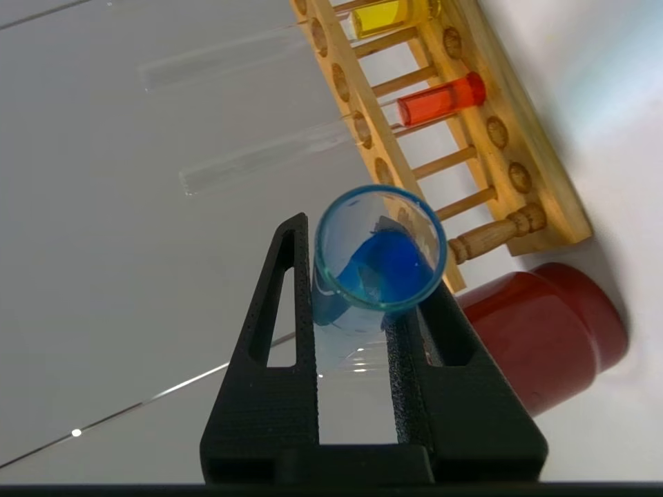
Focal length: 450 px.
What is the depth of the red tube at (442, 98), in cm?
26.6
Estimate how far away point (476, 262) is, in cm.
38.0
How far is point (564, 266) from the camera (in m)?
0.267
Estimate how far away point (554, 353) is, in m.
0.237
